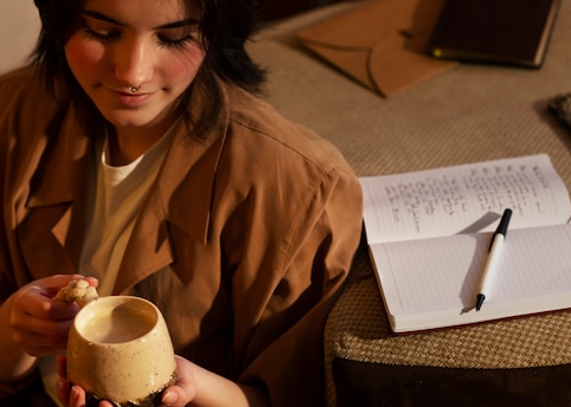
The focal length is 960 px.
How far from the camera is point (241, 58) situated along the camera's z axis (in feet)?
3.72

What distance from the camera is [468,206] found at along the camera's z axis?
1254 millimetres

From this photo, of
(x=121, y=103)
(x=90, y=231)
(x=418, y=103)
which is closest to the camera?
(x=121, y=103)

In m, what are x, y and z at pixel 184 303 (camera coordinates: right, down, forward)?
(-0.12, 0.12, 1.14)

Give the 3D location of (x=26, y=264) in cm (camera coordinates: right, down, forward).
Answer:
(-34, 8, 125)

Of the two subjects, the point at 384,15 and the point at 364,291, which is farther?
the point at 384,15

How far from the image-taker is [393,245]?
1.21m

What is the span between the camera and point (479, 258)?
1.17 metres

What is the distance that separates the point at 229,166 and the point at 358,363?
0.27 m

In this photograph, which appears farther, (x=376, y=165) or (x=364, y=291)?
(x=376, y=165)

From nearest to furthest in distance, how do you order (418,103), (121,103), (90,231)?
(121,103) → (90,231) → (418,103)

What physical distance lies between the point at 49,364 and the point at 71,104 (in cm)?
34

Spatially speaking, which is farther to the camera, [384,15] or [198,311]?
[384,15]

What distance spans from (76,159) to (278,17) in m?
1.75

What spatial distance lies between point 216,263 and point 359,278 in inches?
7.5

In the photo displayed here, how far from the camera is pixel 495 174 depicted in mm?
1312

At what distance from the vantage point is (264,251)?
1.10 meters

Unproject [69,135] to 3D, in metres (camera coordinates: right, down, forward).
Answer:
(-0.27, -0.09, 1.20)

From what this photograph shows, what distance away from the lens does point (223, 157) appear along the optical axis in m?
1.10

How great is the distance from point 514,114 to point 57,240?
2.41 feet

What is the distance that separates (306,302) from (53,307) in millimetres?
310

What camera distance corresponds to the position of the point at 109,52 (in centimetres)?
99

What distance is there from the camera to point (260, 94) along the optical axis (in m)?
1.20
